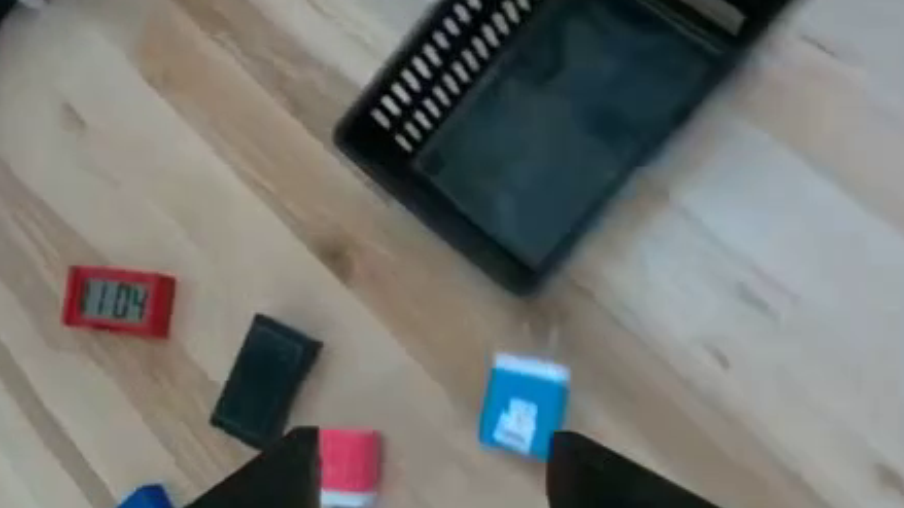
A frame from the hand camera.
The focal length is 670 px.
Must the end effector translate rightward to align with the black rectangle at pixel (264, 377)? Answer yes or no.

No.

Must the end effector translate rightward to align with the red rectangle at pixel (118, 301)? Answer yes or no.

No.

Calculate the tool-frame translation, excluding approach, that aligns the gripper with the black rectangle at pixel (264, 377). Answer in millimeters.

Move the gripper 65mm left and 77mm down.

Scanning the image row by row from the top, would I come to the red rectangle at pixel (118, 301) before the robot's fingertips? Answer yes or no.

Yes.

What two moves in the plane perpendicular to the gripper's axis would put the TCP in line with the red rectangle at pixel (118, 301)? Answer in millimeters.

Move the gripper 152mm left and 53mm down.

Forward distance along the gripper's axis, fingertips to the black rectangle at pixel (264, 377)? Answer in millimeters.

Still 209mm.

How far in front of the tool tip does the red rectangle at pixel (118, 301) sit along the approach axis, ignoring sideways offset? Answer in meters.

Approx. 0.26m.

